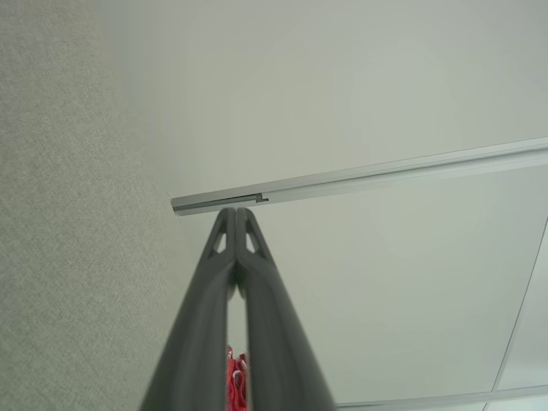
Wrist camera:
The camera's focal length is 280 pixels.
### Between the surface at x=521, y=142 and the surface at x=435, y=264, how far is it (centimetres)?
~39.8 centimetres

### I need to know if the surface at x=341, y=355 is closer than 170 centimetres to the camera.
Yes

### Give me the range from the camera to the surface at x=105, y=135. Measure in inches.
~10.7 inches

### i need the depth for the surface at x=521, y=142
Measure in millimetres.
~729 millimetres

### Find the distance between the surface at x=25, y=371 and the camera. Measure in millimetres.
~151 millimetres

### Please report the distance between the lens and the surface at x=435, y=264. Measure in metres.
~0.914 metres

